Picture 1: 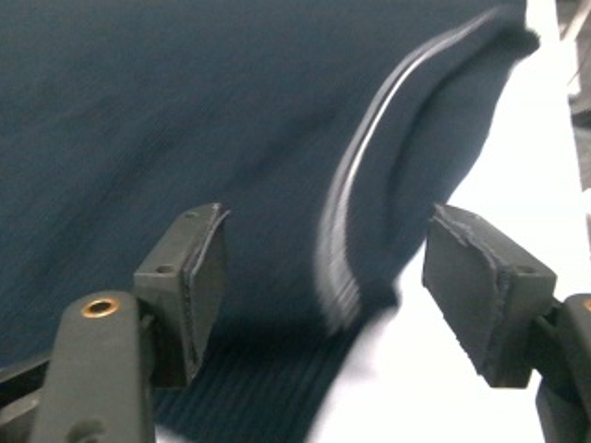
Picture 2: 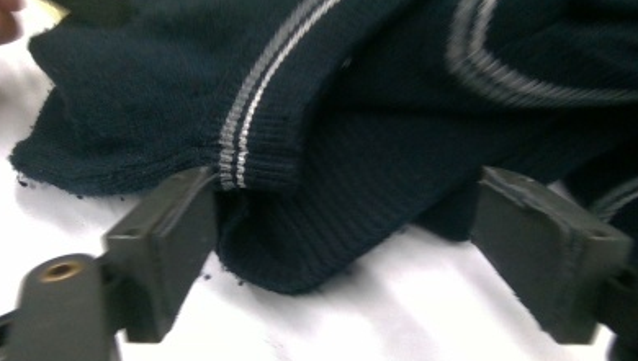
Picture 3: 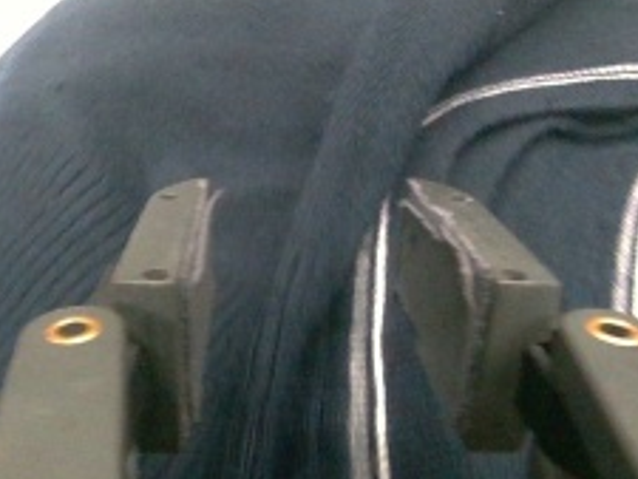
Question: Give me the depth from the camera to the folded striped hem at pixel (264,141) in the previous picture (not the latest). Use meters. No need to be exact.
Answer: About 0.14 metres

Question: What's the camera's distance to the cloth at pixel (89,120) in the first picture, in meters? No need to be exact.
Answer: About 0.21 metres

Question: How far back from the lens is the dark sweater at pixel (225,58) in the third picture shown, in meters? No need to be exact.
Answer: About 0.20 metres

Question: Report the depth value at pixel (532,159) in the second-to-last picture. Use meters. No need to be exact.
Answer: About 0.16 metres

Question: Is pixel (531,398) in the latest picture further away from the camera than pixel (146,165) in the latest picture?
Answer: No

